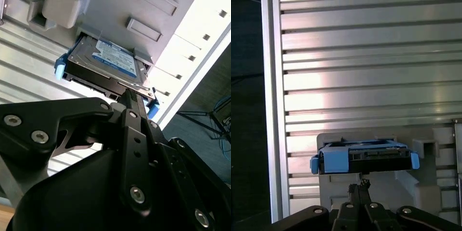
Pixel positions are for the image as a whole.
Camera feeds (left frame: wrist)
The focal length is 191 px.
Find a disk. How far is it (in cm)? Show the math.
Position in the image: (108, 60)
Edge pixels: (71, 53), (148, 81)
Size in pixels = sqrt((148 - 71)^2 + (81 - 53)^2) = 82 px
Real size ≈ 9.8 cm
Distance = focal length * real size / size in pixels = 191 * 9.8 / 82 = 22.8 cm
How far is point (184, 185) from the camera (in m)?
0.08
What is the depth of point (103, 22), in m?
0.30
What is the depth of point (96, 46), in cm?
25.2
